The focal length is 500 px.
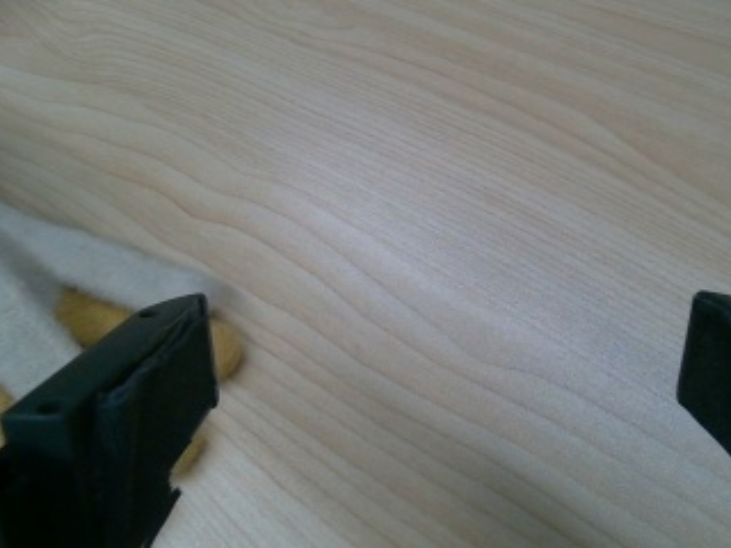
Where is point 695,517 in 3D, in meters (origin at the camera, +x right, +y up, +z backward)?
(0.090, -0.066, -0.128)

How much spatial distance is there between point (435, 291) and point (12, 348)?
140 mm

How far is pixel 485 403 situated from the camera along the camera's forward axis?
15.2cm

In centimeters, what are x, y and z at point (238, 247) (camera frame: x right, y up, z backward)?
(-4.9, 1.0, -19.8)

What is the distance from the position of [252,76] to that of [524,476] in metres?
0.215

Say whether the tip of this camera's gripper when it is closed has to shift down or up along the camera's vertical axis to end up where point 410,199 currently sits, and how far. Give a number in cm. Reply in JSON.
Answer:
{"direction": "up", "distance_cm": 3.6}

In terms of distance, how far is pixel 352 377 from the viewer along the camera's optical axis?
164mm

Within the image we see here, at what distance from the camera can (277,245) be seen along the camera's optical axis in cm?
19.6

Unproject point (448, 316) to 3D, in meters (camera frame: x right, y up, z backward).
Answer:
(0.029, -0.014, -0.168)

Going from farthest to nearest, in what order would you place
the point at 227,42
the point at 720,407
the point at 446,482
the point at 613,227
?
the point at 227,42 > the point at 613,227 > the point at 446,482 > the point at 720,407

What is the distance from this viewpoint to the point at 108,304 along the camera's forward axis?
0.188 metres

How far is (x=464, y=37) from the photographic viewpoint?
0.773 ft

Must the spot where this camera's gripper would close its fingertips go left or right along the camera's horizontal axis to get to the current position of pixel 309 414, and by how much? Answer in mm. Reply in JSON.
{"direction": "left", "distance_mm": 35}

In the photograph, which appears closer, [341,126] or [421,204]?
[421,204]

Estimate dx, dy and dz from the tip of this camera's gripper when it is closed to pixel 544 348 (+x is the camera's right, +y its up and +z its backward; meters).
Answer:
(0.041, -0.018, -0.046)

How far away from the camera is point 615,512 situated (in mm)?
132

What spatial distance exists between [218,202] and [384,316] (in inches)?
3.57

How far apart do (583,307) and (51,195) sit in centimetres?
23.0

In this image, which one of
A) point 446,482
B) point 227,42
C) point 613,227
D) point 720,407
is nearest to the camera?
point 720,407

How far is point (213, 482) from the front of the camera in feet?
0.511

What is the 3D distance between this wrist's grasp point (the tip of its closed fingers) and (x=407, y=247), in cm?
7.5

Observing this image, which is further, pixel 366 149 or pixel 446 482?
pixel 366 149

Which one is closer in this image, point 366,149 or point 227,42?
point 366,149

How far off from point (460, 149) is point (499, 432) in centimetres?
11.4

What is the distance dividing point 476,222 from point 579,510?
101 millimetres

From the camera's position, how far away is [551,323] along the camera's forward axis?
0.527 feet

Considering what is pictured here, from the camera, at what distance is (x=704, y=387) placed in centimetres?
8.2
